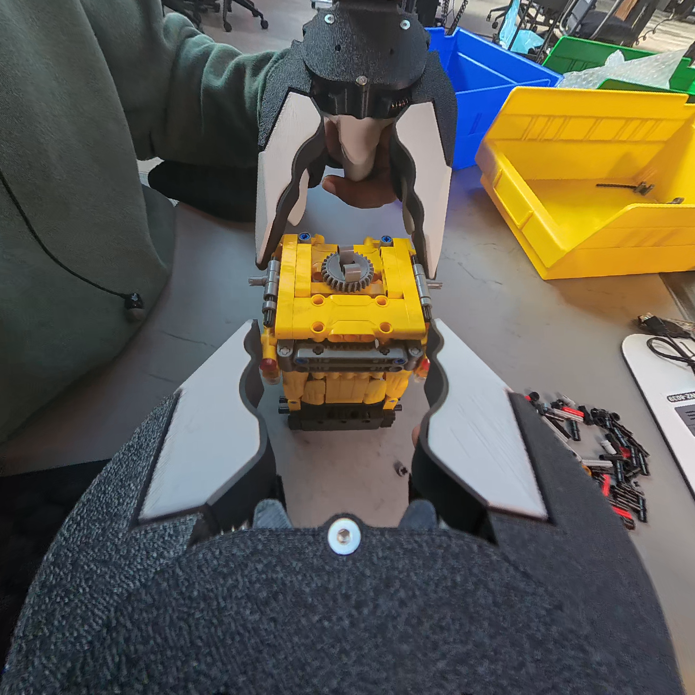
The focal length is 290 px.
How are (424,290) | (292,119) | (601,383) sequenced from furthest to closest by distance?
(601,383) > (292,119) > (424,290)

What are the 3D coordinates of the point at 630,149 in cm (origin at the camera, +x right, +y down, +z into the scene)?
(40.1, -28.1, 41.3)

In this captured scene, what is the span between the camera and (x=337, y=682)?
1.46 inches

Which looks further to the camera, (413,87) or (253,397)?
(413,87)

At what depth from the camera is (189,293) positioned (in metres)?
0.267

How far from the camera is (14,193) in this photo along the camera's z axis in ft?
0.513

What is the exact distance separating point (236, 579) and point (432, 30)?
679 millimetres

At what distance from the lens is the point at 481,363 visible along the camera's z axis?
10.1cm

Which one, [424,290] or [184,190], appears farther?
[184,190]

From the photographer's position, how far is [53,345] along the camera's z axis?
0.176 m

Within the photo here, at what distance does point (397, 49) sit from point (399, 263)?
0.414ft

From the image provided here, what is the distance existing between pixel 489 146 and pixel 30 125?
426mm

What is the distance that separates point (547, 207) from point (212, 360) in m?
0.475

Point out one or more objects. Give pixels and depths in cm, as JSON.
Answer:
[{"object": "blue bin", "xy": [489, 75], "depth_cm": 45.3}, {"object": "yellow bin", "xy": [601, 233], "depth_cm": 26.1}, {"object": "gear", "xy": [348, 270], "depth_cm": 13.9}, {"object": "green sleeve", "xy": [210, 91], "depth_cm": 26.8}, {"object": "model", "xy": [338, 312], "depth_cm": 13.4}]

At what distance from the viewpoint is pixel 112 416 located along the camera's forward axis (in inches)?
8.06

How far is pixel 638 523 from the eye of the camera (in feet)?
0.668

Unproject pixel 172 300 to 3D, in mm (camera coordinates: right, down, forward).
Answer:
(-157, -42, 261)

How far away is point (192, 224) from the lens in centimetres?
31.6
